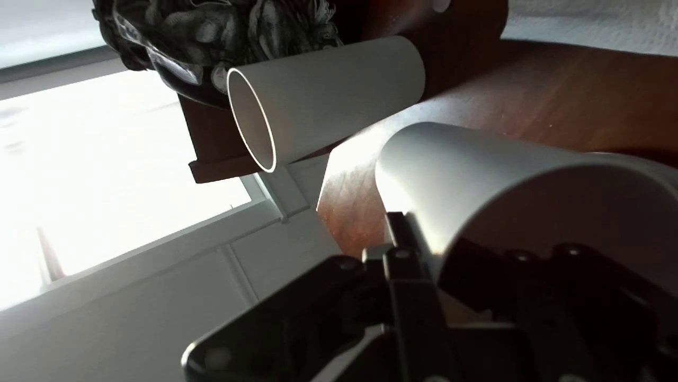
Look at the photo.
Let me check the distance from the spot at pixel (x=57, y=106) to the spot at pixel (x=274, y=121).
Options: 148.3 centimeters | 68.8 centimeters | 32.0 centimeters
148.3 centimeters
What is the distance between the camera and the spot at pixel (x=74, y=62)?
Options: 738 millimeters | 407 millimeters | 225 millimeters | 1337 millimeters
1337 millimeters
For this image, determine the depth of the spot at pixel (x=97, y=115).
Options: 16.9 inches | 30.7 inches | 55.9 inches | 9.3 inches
55.9 inches
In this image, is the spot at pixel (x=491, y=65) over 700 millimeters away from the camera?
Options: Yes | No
No
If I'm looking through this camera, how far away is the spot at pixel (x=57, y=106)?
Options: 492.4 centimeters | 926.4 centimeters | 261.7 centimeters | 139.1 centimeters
139.1 centimeters
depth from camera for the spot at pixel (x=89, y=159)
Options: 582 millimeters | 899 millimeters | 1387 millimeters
1387 millimeters
